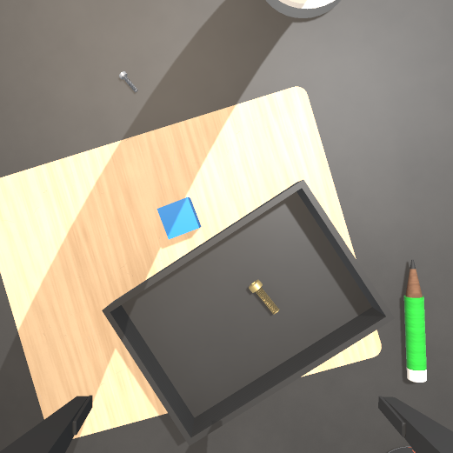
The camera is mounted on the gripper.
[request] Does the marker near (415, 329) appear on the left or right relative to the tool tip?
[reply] Right.
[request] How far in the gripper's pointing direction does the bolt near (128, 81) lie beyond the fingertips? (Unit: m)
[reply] Around 0.259 m.
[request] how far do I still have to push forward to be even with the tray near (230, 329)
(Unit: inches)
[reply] Around 9.9 in.
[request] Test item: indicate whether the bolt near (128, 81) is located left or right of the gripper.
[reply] Left.
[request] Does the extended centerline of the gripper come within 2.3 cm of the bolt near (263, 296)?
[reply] No.
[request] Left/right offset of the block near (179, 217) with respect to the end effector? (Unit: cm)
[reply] Left: 3.6 cm.
